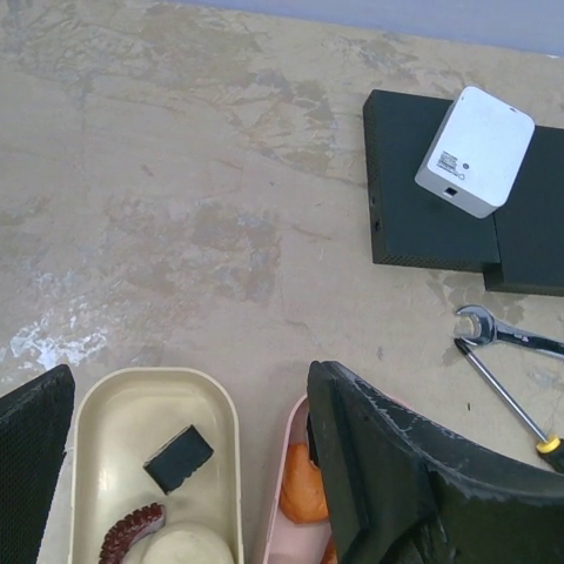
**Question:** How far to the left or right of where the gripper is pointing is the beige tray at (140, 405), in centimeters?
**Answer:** 5.3 cm to the left.

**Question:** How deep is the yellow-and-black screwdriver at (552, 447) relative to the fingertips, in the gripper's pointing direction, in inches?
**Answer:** 3.1 in.

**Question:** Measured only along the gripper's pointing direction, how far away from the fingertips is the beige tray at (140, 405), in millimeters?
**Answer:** 94 mm.

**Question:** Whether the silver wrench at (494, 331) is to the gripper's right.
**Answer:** Yes.

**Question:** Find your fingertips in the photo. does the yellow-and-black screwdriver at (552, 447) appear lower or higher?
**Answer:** Lower.

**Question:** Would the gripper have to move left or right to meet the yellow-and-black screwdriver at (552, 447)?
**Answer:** Right.

